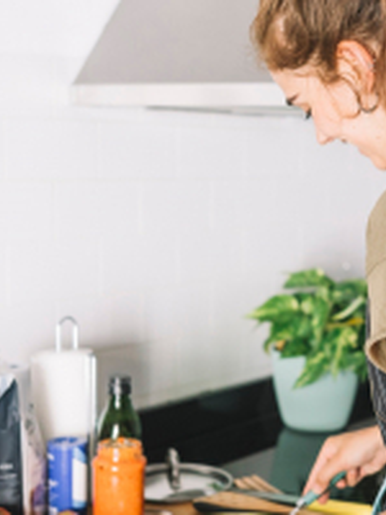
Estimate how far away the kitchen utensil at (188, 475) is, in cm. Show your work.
Opposite edges: (144, 476), (232, 476)
Actual size ≈ 14.8 cm
Apparent size = 232 - 144 = 88 px
Focal length ≈ 950 px
Depth = focal length * actual size / apparent size = 950 * 14.8 / 88 = 159.8 cm
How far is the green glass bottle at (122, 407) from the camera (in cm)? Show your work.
Opposite edges: (119, 374), (120, 437)
Actual size ≈ 10.1 cm
Apparent size = sqrt((120 - 119)^2 + (437 - 374)^2) = 63 px
Depth = focal length * actual size / apparent size = 950 * 10.1 / 63 = 152.3 cm
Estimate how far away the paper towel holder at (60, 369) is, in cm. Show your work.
Opposite edges: (64, 315), (68, 436)
Actual size ≈ 18.4 cm
Apparent size = sqrt((68 - 64)^2 + (436 - 315)^2) = 121 px
Depth = focal length * actual size / apparent size = 950 * 18.4 / 121 = 144.5 cm
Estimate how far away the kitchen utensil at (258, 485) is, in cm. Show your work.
Opposite edges: (234, 484), (281, 490)
Actual size ≈ 7.9 cm
Apparent size = sqrt((281 - 234)^2 + (490 - 484)^2) = 47 px
Depth = focal length * actual size / apparent size = 950 * 7.9 / 47 = 159.7 cm
